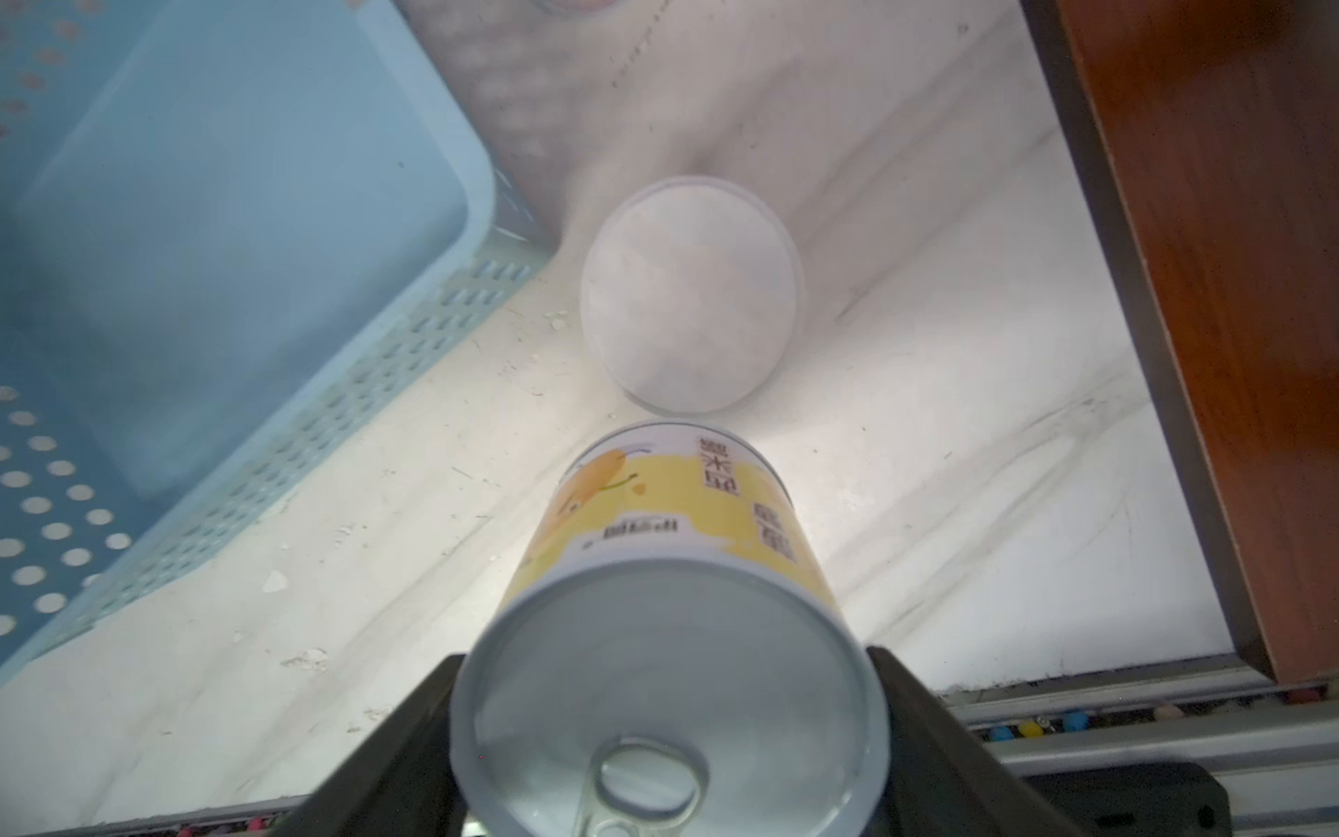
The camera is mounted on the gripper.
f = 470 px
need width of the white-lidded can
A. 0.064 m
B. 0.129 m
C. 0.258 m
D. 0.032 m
A
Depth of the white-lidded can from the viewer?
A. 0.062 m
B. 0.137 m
B
